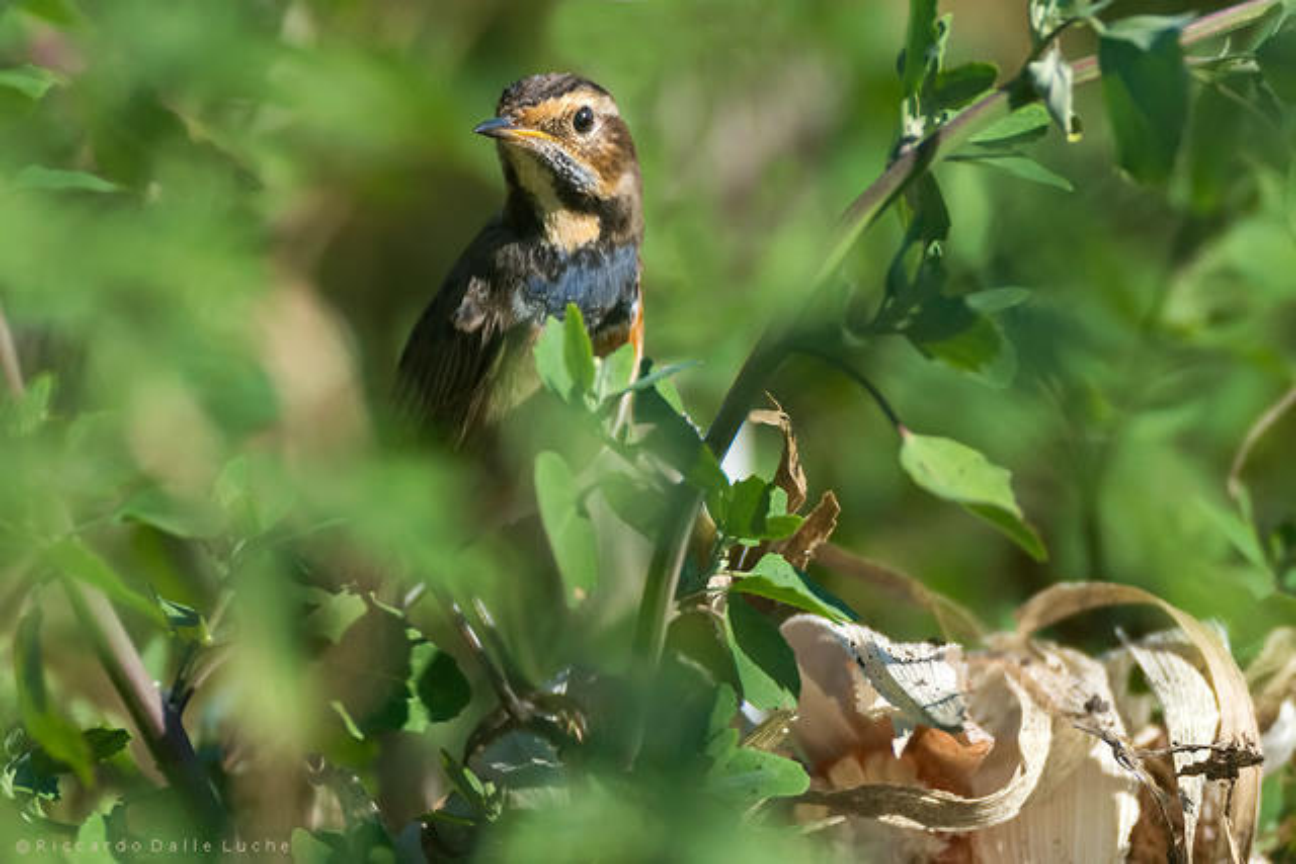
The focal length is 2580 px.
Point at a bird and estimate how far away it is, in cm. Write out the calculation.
Pixel: (535, 260)
Edges: (450, 442), (608, 94)
Size in the image = sqrt((608 - 450)**2 + (442 - 94)**2) = 382 px
True size ~ 8.0 cm
Depth = focal length * true size / size in the image = 2580 * 8.0 / 382 = 54.0 cm
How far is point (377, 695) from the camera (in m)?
0.39
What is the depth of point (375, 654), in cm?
39.7
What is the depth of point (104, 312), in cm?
35.9
